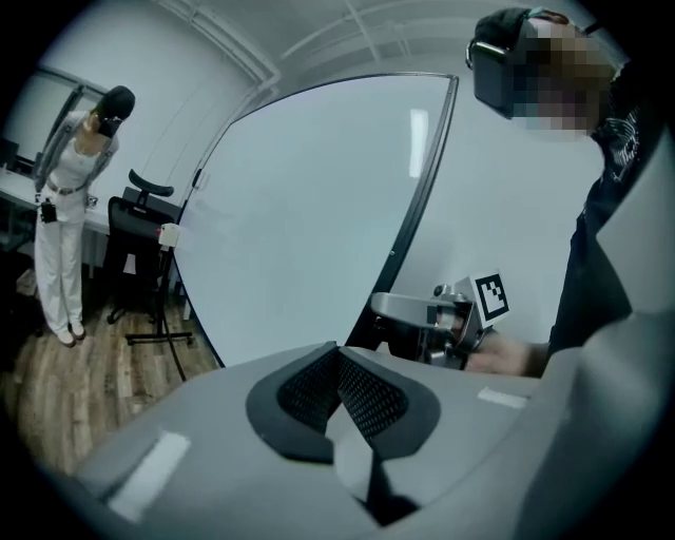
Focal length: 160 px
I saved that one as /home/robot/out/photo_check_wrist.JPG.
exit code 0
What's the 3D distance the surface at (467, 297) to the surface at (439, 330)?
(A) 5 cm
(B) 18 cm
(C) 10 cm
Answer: A
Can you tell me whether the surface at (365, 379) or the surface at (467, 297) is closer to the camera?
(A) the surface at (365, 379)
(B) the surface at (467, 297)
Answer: A
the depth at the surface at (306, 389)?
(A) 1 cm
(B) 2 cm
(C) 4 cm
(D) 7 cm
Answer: D
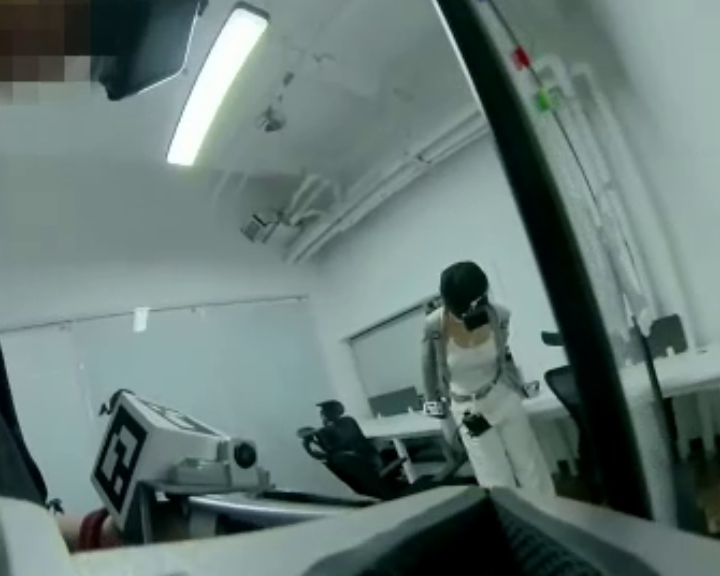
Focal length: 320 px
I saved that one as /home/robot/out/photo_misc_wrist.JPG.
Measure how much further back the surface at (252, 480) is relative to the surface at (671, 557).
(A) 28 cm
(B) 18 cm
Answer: B
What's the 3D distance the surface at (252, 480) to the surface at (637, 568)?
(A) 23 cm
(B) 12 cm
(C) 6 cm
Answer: A
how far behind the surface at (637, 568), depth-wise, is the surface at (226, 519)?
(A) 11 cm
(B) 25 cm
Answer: A
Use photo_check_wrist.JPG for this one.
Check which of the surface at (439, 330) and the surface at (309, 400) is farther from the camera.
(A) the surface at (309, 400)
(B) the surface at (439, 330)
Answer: B
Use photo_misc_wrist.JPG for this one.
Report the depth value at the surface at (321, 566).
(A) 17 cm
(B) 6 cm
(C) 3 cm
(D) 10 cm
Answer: B
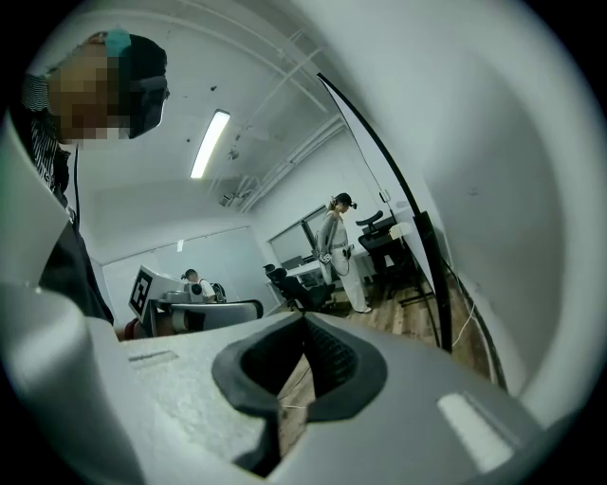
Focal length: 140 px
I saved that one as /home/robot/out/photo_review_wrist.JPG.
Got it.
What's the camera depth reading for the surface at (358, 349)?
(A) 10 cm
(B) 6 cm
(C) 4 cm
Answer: B
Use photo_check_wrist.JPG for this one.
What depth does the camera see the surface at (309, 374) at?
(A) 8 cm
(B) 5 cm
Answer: A
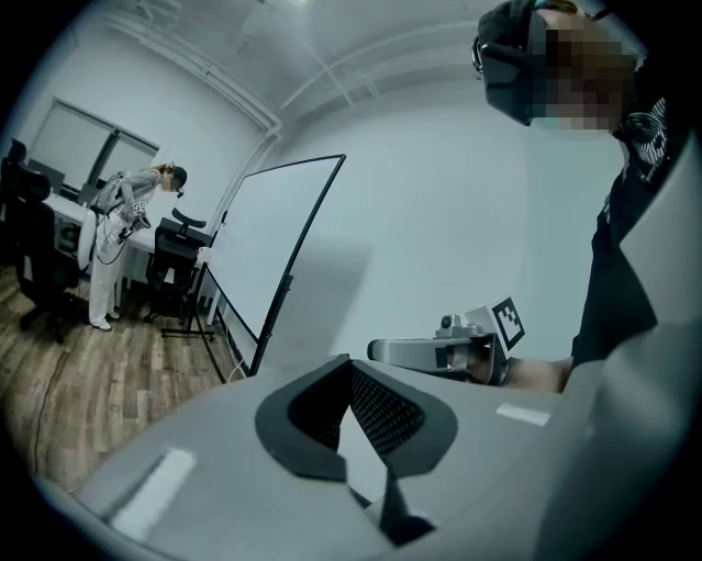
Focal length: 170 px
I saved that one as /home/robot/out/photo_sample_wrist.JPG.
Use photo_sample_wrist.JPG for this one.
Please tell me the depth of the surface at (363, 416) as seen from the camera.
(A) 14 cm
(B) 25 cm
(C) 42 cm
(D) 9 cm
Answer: D
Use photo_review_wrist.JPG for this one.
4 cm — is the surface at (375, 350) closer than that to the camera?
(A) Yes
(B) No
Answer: B
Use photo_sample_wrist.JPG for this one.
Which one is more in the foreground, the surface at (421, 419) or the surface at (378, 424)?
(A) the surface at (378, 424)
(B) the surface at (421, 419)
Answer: B
